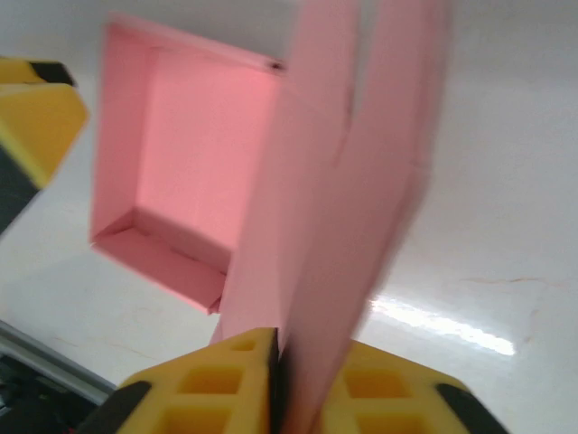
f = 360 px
The camera sees pixel <191, 109> at a depth of 237 millimetres.
The direct distance between pixel <510, 54> and pixel <191, 109> works out to 184 millimetres.
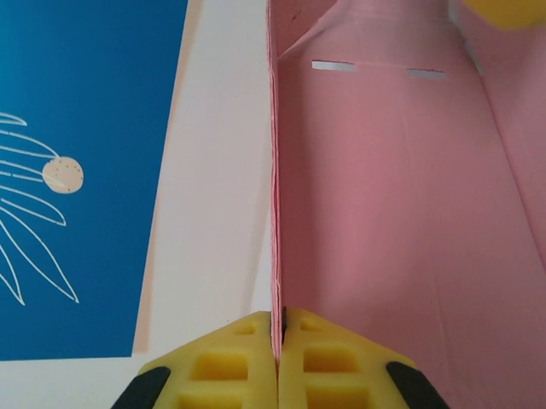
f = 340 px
The camera sees pixel <171, 48> at a depth of 348 millimetres.
The direct distance between pixel <247, 259> and pixel <171, 48> works out to 249 millimetres.
